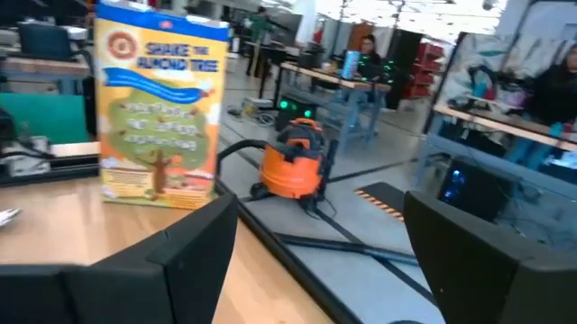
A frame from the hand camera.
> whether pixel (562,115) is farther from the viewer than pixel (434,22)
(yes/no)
No.
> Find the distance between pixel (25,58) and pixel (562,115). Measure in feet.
12.2
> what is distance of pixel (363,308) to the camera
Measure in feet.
4.8
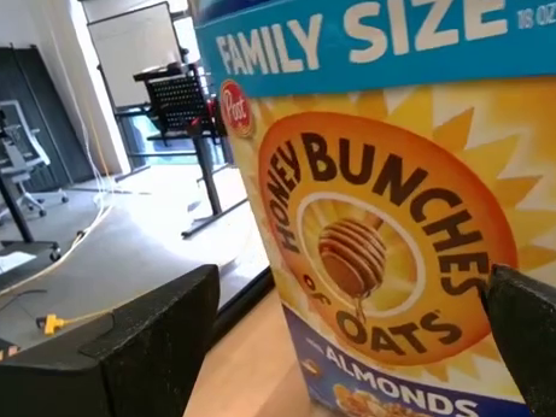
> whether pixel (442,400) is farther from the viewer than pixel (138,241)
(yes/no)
No.
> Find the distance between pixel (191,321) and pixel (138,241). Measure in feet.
9.9
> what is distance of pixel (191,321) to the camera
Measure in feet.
0.3
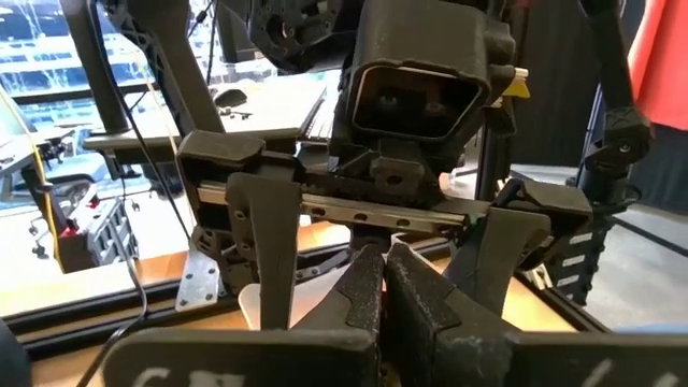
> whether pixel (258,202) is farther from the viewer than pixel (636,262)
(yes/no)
No.
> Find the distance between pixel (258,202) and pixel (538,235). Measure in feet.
0.4
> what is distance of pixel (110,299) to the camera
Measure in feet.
1.4
